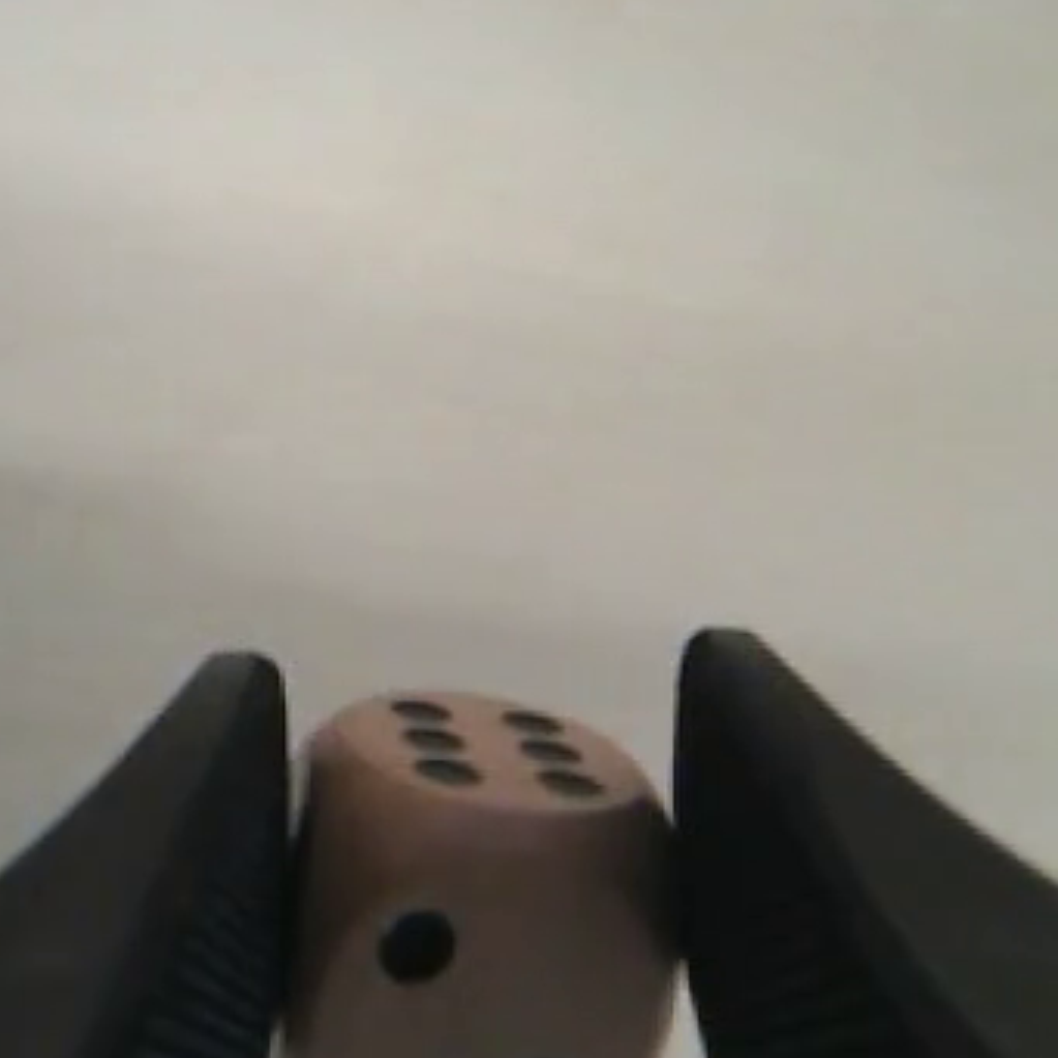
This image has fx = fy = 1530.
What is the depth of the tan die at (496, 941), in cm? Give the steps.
True span ≈ 2.7 cm
Opposite edges: (295, 926), (675, 956)
Span in the image = √((675 − 295)² + (956 − 926)²) = 381 px
Depth = focal length × true span ÷ span in the image = 1530 × 2.7 ÷ 381 = 10.8 cm
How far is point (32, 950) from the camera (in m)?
0.07
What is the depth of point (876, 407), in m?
0.25
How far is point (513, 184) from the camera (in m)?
0.22
